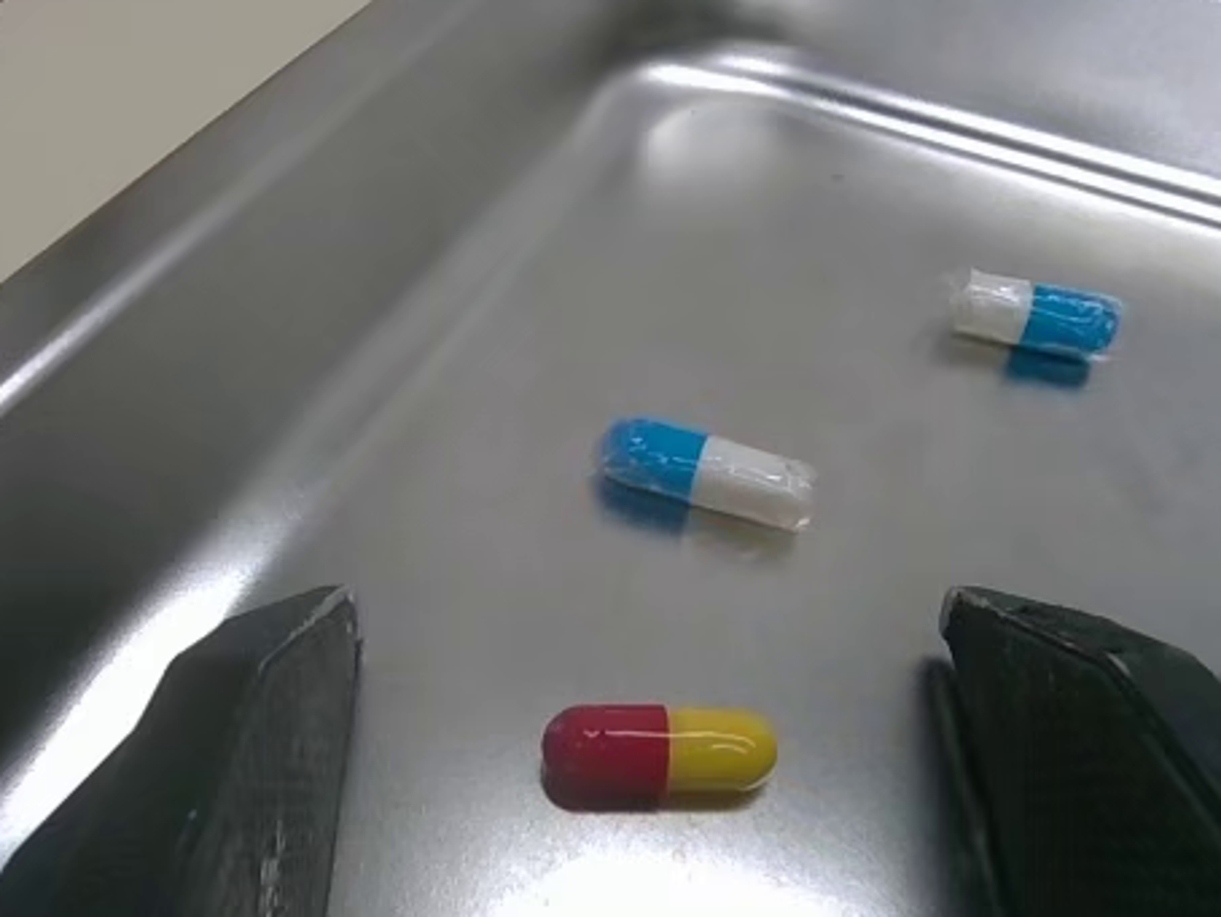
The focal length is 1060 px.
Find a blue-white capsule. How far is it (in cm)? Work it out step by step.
Location: (1007, 310)
Endpoints: (953, 300), (1117, 331)
Size in pixels = sqrt((1117 - 953)^2 + (331 - 300)^2) = 167 px
Physical size ≈ 1.9 cm
Depth = focal length * physical size / size in pixels = 1060 * 1.9 / 167 = 12.1 cm
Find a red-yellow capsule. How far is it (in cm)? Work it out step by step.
Location: (611, 754)
Endpoints: (544, 755), (775, 755)
Size in pixels = 775 - 544 = 231 px
Physical size ≈ 2.0 cm
Depth = focal length * physical size / size in pixels = 1060 * 2.0 / 231 = 9.2 cm
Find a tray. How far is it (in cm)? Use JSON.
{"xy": [665, 154], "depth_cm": 15.4}
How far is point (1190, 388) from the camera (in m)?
0.128
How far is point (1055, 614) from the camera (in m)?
0.096
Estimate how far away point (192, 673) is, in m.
0.083
